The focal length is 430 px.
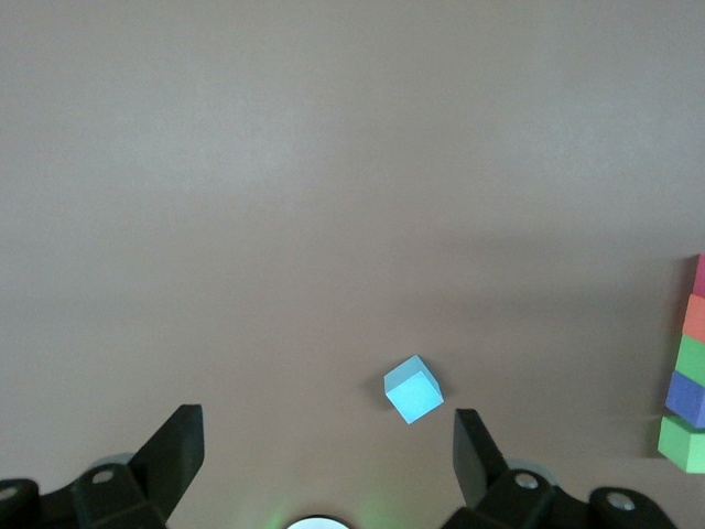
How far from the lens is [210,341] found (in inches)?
25.65

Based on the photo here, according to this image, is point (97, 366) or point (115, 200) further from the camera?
point (97, 366)

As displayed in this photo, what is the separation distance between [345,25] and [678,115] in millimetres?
467

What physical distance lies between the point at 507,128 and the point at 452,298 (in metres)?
0.250

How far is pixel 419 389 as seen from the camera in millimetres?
600

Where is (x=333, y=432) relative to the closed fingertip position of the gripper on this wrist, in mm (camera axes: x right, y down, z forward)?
(-26, 198, 514)

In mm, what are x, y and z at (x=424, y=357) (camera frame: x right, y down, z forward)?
(105, 135, 651)

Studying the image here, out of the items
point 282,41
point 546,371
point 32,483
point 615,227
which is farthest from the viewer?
point 546,371

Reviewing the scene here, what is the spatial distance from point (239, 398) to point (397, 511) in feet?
1.060

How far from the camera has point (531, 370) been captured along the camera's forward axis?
0.652 meters

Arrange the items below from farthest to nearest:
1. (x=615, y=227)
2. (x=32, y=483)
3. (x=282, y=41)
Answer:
(x=615, y=227) > (x=282, y=41) > (x=32, y=483)

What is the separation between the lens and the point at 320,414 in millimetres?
672

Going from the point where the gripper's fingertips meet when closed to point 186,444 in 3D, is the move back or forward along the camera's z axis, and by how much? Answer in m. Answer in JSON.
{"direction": "back", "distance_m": 0.028}

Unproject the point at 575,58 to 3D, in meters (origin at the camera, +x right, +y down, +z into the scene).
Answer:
(0.294, -0.281, 0.566)

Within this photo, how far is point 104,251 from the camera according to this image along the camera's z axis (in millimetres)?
627

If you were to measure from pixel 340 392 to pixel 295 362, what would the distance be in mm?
86

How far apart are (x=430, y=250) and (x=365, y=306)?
4.97 inches

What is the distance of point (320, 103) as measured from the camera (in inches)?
22.91

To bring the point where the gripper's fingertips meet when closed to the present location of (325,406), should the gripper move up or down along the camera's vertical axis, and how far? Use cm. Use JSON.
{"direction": "down", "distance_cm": 15.2}

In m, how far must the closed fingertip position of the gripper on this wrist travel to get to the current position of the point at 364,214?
0.468

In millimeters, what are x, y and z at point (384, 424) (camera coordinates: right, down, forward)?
(46, 246, 674)

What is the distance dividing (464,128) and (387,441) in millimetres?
488

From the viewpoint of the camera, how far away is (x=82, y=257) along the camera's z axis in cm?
62.9

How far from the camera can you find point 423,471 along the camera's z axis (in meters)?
0.689

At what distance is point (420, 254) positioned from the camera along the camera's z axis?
62.0cm

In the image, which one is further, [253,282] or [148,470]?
[253,282]

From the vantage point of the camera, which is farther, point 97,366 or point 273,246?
point 97,366
